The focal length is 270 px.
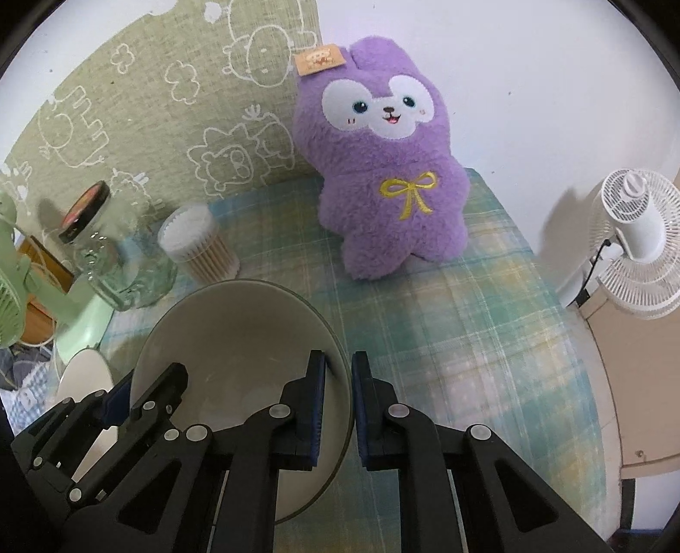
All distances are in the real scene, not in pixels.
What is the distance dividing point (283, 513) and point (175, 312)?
12.1 cm

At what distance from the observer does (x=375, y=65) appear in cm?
17.1

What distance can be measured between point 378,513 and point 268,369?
5.03 inches

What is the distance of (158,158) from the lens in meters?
0.243

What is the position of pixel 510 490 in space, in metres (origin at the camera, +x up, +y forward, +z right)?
(-0.057, 0.043, 0.047)

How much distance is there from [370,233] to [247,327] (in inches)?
4.40

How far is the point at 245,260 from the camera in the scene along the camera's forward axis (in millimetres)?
263

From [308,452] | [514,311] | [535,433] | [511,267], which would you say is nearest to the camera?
[308,452]

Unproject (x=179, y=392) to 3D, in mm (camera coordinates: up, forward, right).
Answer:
(-65, 121, -91)

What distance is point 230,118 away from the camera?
0.232m

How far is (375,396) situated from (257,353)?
3.69 inches

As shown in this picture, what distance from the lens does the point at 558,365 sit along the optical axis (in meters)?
0.160

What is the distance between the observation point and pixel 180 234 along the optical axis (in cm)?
19.6

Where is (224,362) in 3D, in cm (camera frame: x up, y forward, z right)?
(-5.4, 15.3, -7.4)

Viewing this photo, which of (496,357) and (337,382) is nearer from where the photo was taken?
(337,382)

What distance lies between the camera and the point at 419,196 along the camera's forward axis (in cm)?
18.6

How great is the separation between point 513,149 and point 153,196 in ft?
1.672

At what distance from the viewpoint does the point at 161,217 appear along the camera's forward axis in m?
0.312

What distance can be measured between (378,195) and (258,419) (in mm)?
162

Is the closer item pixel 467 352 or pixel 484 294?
pixel 467 352

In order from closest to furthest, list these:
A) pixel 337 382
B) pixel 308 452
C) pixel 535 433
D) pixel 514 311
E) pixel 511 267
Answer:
pixel 308 452 < pixel 337 382 < pixel 535 433 < pixel 514 311 < pixel 511 267

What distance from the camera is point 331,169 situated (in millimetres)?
196
